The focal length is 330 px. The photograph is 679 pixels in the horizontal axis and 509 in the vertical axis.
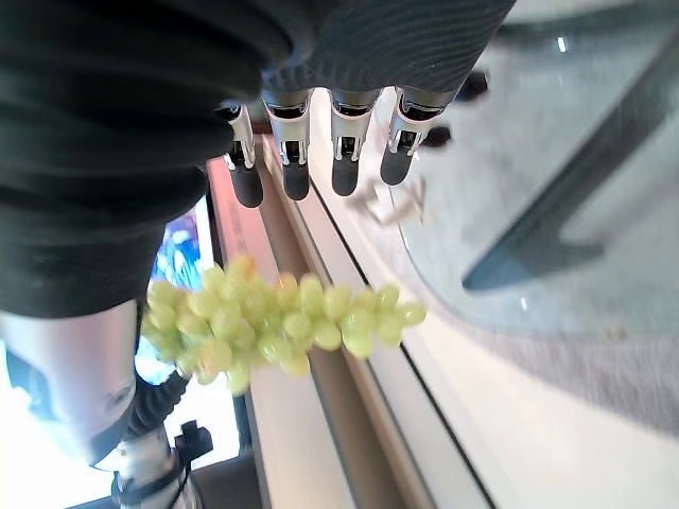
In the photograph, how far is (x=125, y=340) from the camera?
0.065 meters

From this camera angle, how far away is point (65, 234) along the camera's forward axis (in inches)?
1.76

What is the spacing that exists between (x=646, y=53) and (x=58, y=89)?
1.833 ft

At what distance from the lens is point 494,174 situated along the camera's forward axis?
1.920ft

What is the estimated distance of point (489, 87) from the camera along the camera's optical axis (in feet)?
1.838

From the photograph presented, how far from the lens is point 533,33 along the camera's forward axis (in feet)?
1.567

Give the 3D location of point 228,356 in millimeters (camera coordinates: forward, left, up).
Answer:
(145, 41, -37)

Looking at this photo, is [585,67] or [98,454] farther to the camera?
[585,67]

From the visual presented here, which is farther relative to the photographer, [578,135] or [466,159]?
[466,159]

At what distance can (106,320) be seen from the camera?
0.061m

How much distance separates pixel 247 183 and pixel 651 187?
1.572ft

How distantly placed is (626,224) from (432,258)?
383mm

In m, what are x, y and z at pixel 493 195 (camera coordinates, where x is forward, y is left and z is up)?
(0.597, -0.305, 0.136)

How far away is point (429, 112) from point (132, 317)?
100mm

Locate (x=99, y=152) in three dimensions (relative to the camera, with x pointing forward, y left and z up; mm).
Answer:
(40, 26, 14)

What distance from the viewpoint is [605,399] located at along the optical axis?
84.6 centimetres

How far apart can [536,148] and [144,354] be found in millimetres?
580

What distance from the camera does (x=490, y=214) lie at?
61.3 centimetres

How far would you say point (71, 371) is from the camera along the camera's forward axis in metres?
0.062

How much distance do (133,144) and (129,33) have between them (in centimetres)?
1.2

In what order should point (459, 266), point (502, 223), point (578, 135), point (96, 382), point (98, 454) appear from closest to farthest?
point (96, 382)
point (98, 454)
point (578, 135)
point (502, 223)
point (459, 266)

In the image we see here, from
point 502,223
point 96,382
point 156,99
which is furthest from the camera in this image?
point 502,223

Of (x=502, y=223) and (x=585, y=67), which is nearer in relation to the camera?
(x=585, y=67)
